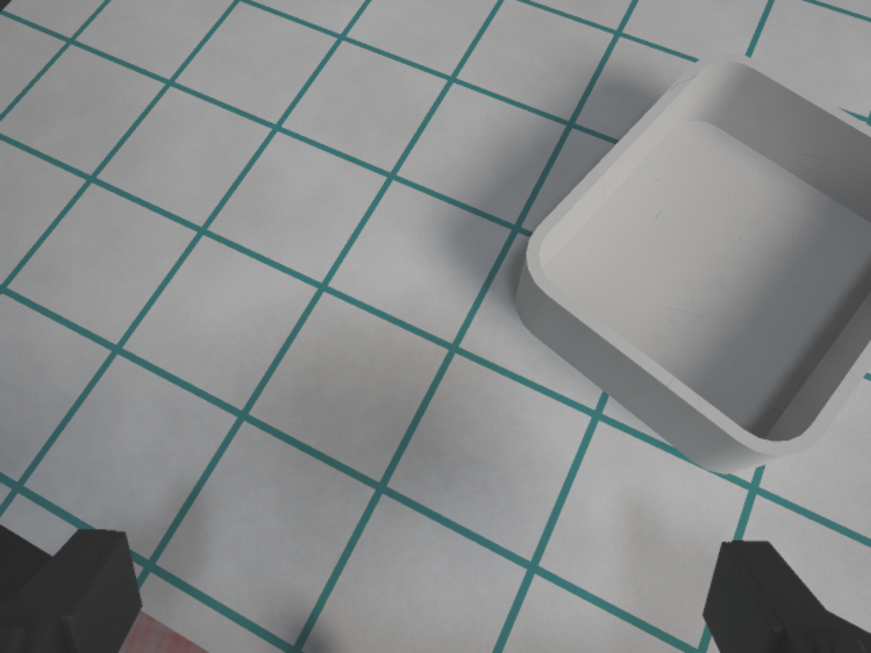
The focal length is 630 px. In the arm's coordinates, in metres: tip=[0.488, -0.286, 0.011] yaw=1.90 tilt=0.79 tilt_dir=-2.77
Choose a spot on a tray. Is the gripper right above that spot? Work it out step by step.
Tray: pixel (717, 267)
Spot straight below the gripper: (432, 572)
Gap right in the image ≈ 0.088 m
Gap up in the image ≈ 0.090 m
Image right, in the arm's axes = (cos(yaw), sin(yaw)) = (cos(1.90), sin(1.90)) = (-0.323, 0.946)
Image up, in the arm's axes = (-sin(yaw), cos(yaw)) = (-0.946, -0.323)
Move = gap right × image right + gap up × image up = 0.088 × (-0.323, 0.946) + 0.090 × (-0.946, -0.323) = (-0.114, 0.054) m
Target = tip + move = (0.488, -0.286) + (-0.114, 0.054) = (0.374, -0.232) m
Length of the move = √((-0.114)² + 0.054²) = 0.126 m
Lined up (within 0.02 m)? 0.126 ≥ 0.02, so no
